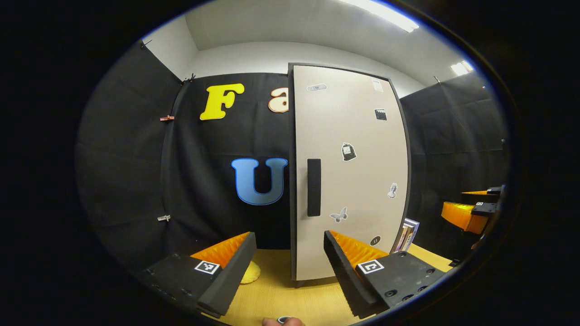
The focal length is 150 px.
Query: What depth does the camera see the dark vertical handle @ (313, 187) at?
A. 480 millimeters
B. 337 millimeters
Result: B.
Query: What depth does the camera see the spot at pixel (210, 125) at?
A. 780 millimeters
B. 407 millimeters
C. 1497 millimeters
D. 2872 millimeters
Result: A.
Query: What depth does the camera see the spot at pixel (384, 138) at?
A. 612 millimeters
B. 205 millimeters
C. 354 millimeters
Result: C.
